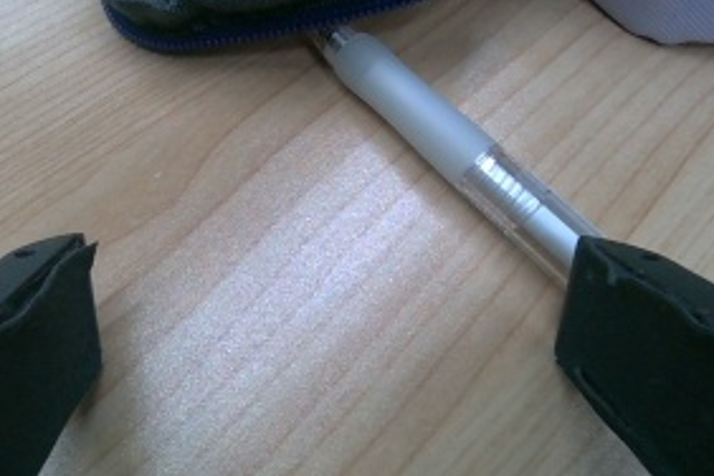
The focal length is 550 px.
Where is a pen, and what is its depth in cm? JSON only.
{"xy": [446, 132], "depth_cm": 10.9}
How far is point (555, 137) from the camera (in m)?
0.121
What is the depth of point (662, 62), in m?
0.131
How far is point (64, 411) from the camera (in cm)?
8.1
